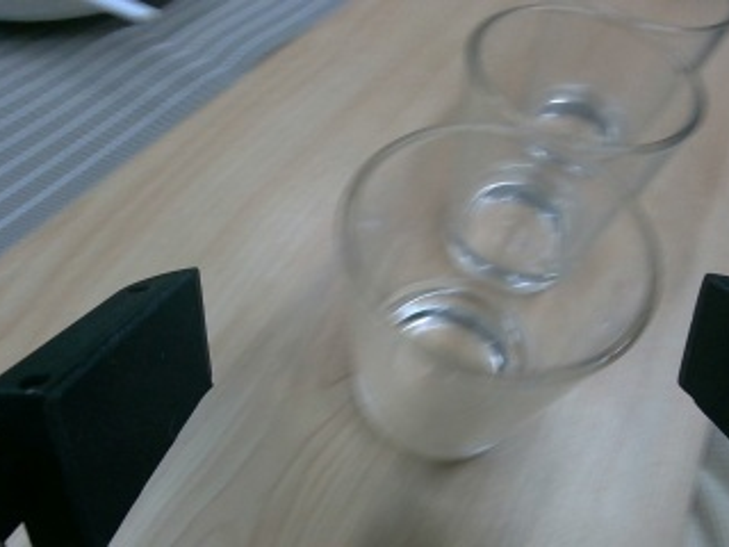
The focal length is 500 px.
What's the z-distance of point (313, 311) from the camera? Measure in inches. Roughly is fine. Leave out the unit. 8
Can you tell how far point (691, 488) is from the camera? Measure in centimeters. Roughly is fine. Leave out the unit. 16
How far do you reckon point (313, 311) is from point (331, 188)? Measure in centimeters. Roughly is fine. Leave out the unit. 6
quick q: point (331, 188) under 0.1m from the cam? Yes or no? No
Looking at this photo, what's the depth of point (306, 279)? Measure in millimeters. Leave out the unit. 203
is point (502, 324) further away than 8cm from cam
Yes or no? Yes
